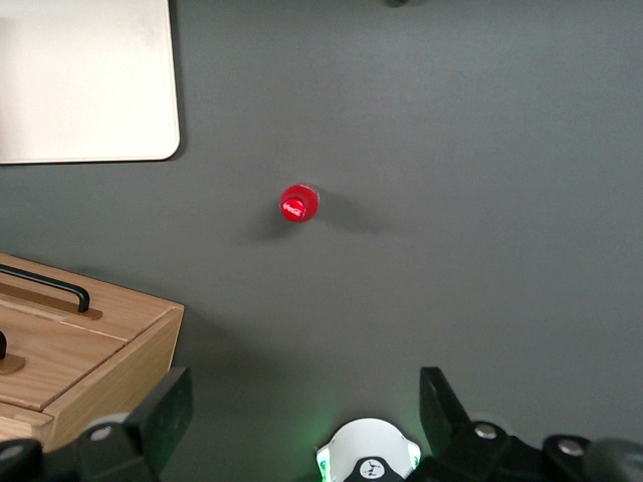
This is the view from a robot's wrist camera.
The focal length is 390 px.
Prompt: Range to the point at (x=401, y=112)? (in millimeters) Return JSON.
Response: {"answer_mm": 604}

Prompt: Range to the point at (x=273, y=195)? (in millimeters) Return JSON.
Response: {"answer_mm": 624}

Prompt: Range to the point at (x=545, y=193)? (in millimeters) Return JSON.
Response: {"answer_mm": 629}

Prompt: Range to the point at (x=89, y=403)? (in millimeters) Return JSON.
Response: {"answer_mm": 420}

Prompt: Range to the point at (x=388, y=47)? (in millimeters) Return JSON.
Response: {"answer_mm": 587}

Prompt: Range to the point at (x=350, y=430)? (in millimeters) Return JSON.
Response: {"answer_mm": 682}

